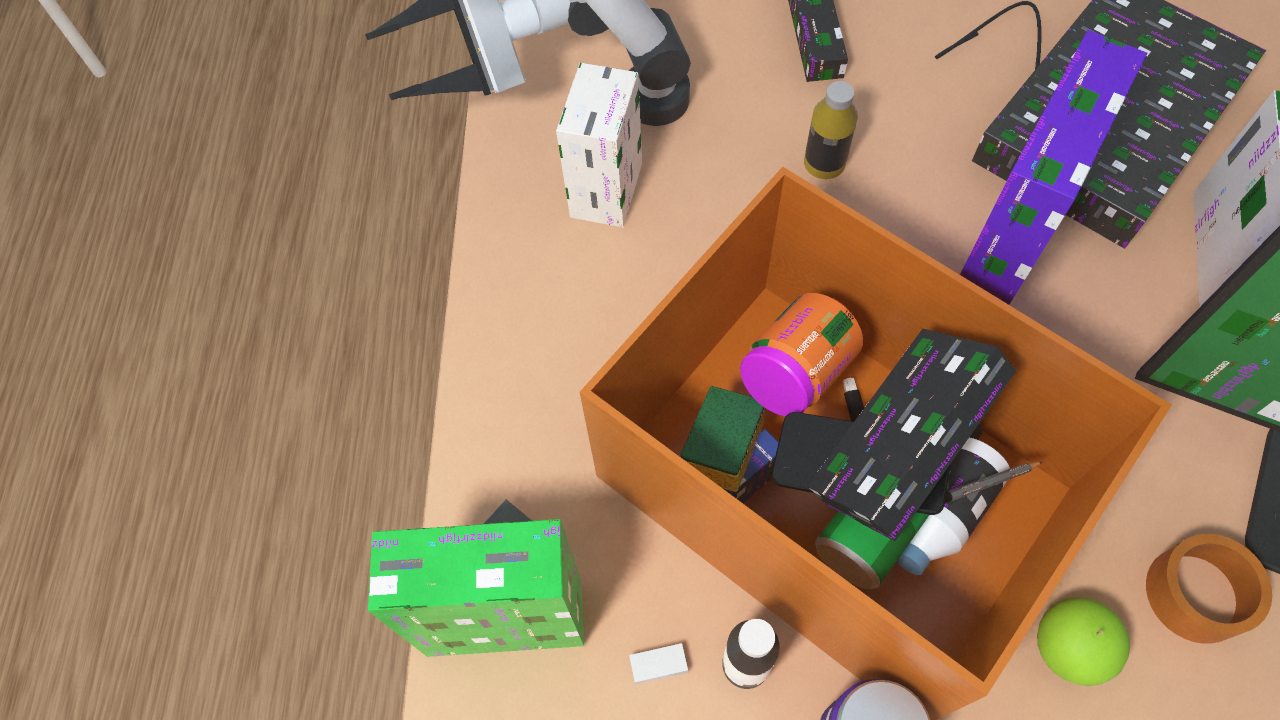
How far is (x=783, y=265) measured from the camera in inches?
43.17

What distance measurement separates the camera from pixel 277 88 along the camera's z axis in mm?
2294

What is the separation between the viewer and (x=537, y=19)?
1130mm

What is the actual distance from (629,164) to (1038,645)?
65.9 centimetres

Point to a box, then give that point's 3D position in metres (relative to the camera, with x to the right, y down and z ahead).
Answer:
(478,587), at (-0.128, 0.181, 0.807)

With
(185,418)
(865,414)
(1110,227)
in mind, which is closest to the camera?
(865,414)

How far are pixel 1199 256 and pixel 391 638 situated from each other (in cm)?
136.3

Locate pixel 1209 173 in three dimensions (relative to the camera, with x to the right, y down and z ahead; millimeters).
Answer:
(655, -214, 1168)

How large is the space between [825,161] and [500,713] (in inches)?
27.90

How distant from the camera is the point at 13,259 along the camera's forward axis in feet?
6.941

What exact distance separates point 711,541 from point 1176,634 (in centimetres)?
46.4

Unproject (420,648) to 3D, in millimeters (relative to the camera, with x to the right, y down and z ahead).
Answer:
(-206, 271, 955)

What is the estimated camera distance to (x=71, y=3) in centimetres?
242.6

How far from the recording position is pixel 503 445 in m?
1.091

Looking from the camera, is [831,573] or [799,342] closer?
[831,573]

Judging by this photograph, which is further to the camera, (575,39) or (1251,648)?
(575,39)

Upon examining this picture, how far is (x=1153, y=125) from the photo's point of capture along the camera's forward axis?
1179 mm

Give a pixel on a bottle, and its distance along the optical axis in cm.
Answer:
(831,132), 114.9 cm

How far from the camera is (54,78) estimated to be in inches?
91.56
